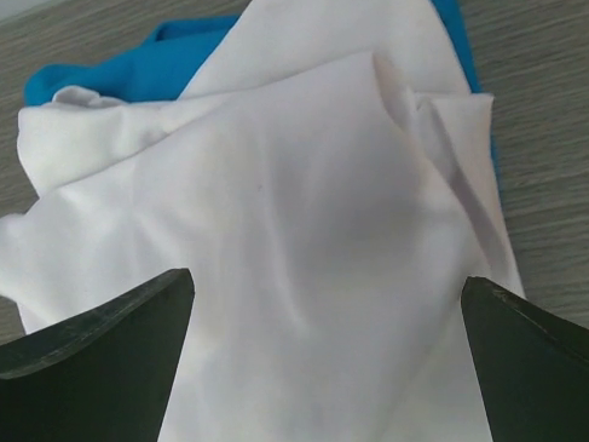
Find how much deeper the point at <217, 337> is than the point at <556, 428> in this image. Report lengths in centimetres. Tell me briefly. Answer: Around 9 centimeters, I think.
Find how much deeper the point at <46, 303> is than the point at <357, 166> in this image. Report lengths in centimetres. Tell me briefly. Answer: Around 5 centimeters, I think.
how far away is the point at <357, 166> from the point at <556, 428>
Report lengths in centimetres. Tell me briefly. Answer: Roughly 9 centimeters.
Hey, which is nearer the camera, the point at <223, 103> or the point at <473, 276>? Tell me briefly. Answer: Should be the point at <473, 276>.
What is the distance between the camera and the point at <393, 9> in centimetres? Tell me briefly. Answer: About 14 centimeters.
What's the as-the-crow-flies distance from the point at <393, 9> to the point at <217, 337> in centimetres? Tell me briefly. Answer: Roughly 12 centimeters.
